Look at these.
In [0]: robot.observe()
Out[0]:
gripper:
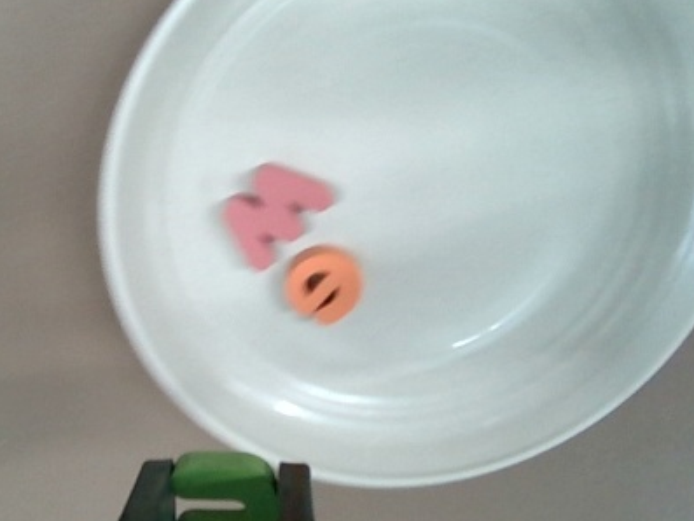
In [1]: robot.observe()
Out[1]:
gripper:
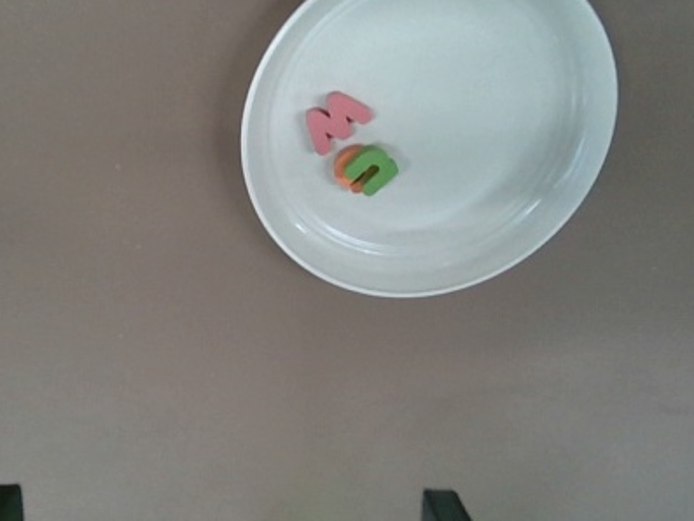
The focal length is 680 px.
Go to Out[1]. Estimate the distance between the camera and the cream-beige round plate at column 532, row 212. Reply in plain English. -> Approximately 40.8 cm.
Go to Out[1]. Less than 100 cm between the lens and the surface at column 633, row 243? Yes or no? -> yes
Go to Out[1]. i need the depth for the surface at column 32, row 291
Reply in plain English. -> Maybe 40.6 cm.
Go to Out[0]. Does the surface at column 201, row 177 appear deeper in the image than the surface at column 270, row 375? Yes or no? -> no
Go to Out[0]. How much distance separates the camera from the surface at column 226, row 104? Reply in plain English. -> That's 20.1 cm.
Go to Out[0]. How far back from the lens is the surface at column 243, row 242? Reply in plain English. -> Around 21.8 cm.
